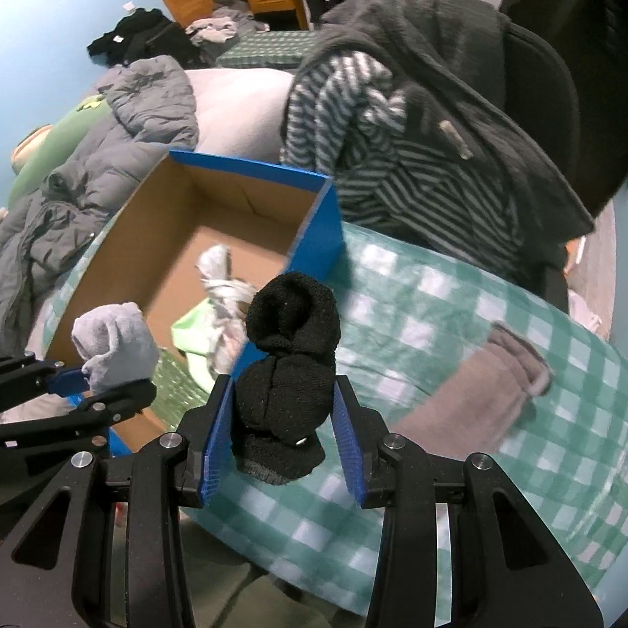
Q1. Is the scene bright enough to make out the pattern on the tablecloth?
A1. Yes, it's well lit

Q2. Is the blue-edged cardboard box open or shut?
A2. Open

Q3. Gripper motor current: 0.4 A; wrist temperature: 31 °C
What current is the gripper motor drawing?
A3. 0.4 A

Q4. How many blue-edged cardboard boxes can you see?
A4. There is one blue-edged cardboard box.

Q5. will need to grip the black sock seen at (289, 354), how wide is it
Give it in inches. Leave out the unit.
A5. 1.4

